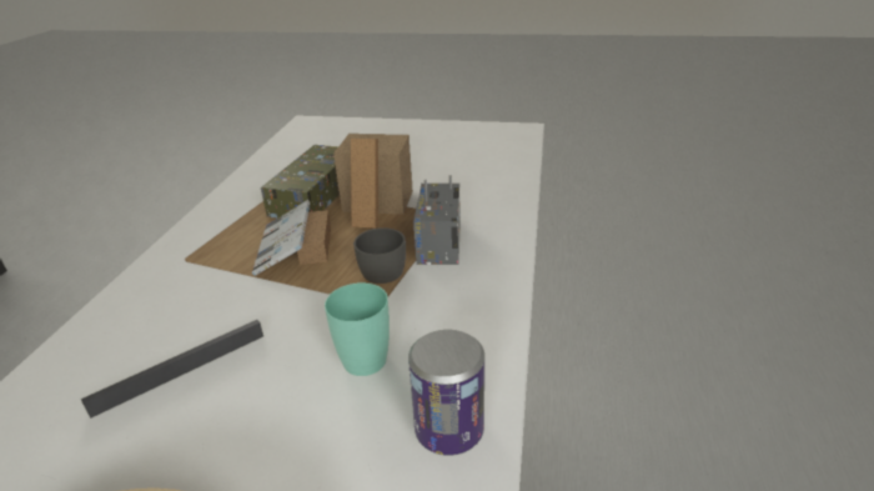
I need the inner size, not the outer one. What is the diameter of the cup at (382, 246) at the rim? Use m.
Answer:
0.07 m.
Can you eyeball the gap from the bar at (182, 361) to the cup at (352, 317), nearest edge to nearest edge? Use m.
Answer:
0.11 m.
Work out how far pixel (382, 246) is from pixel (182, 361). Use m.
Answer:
0.32 m.
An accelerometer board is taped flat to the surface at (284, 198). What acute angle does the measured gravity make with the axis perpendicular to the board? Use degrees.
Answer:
90 deg.
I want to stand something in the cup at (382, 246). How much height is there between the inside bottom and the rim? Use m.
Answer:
0.05 m.
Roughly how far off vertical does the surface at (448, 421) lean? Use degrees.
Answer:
0 deg.
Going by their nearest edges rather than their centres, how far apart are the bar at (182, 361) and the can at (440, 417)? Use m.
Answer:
0.25 m.
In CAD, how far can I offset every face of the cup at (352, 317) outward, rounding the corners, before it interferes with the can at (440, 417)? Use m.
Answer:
0.08 m.
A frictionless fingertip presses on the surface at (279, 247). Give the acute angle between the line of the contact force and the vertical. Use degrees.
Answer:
28 deg.
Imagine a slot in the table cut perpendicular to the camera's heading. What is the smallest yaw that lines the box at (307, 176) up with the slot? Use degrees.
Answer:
73 deg.
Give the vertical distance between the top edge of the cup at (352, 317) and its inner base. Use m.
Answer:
0.08 m.
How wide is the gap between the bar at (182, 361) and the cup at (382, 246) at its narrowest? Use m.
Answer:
0.16 m.
